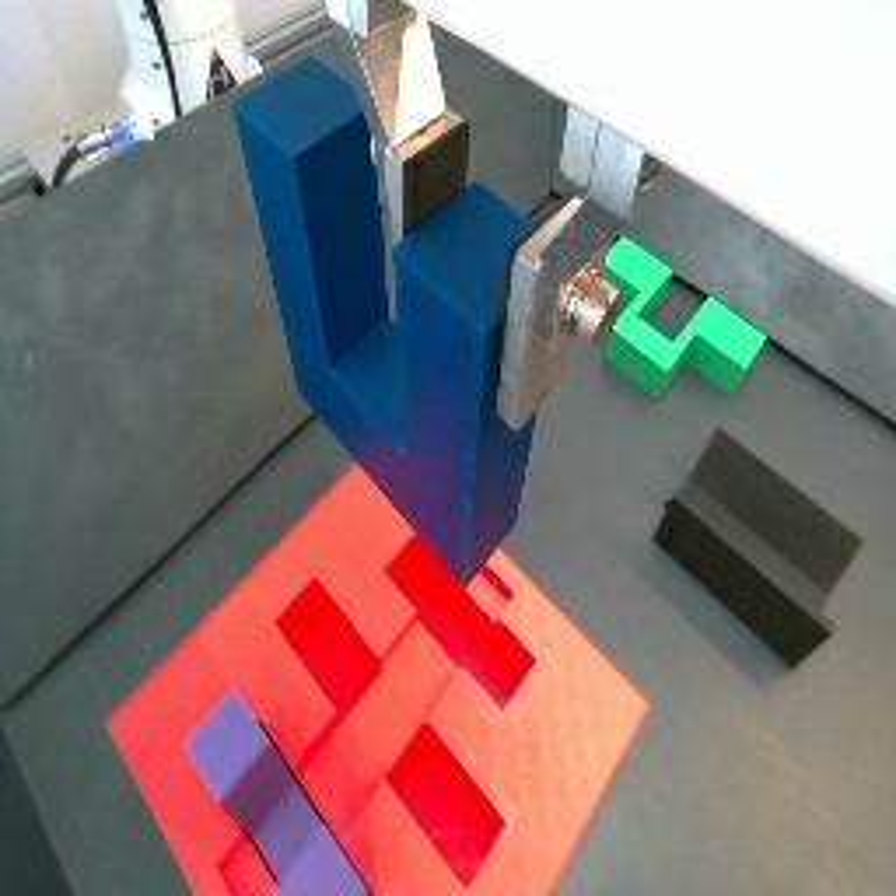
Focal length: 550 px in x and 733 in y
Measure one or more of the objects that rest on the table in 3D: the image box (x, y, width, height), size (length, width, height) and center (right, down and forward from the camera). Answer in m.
- black L-shaped block: [654, 430, 207, 235], [0.117, 0.091, 0.049], [0.237, 0.053, 0.423] m

